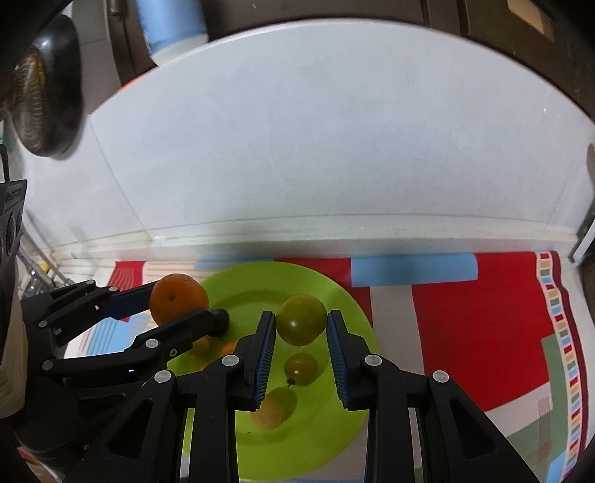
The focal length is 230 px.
<question>Find the distance between the round green fruit at (301, 324) and the camera.</question>
<answer>116 mm</answer>
<question>Which one is farther, camera-wise: the small green fruit at (301, 368) or the patchwork mat at (483, 297)?</question>
<answer>the patchwork mat</answer>
<question>Find the depth of the dark fruit at (219, 322).</question>
<answer>201 mm</answer>
<question>How far would I have to move to get from the tan fruit at (268, 412) to the small green fruit at (301, 368) in a straight line?</question>
<answer>45 mm</answer>
<question>Compute the depth of point (468, 287) in camera coordinates.</question>
<answer>207 mm</answer>
<question>How far back from the lens is the tan fruit at (268, 412)?</question>
<answer>142 mm</answer>
